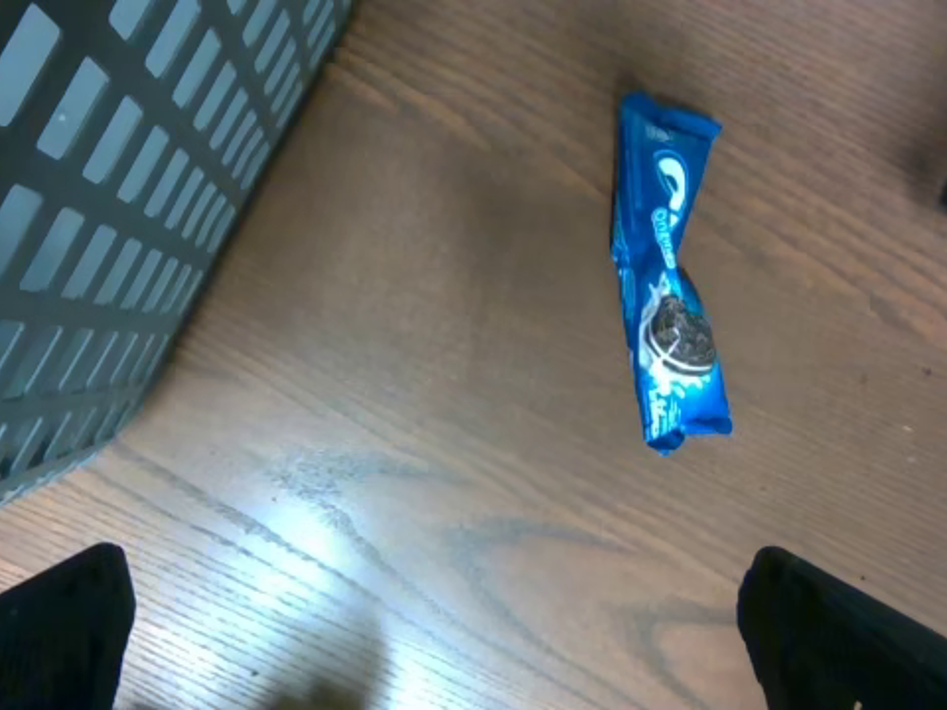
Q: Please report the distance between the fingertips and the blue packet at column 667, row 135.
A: 32.6 cm
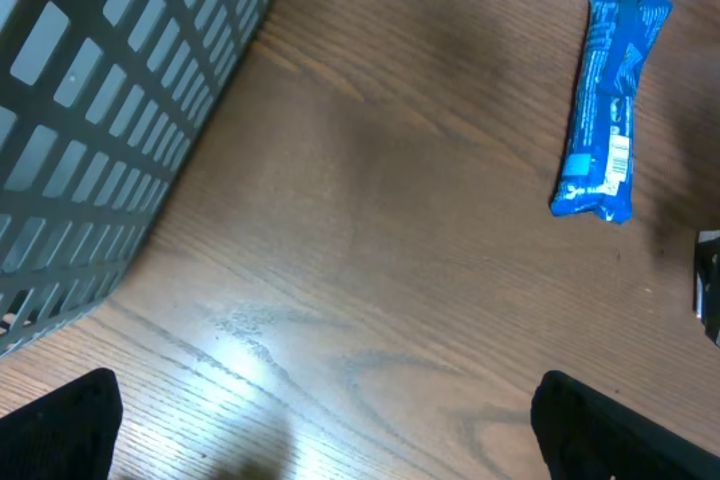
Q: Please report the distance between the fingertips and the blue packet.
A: 42.1 cm
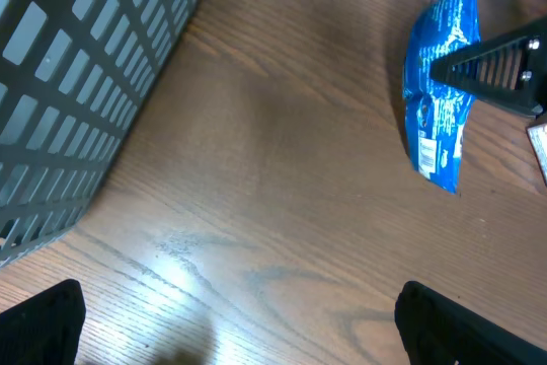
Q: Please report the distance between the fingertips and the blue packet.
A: 30.6 cm
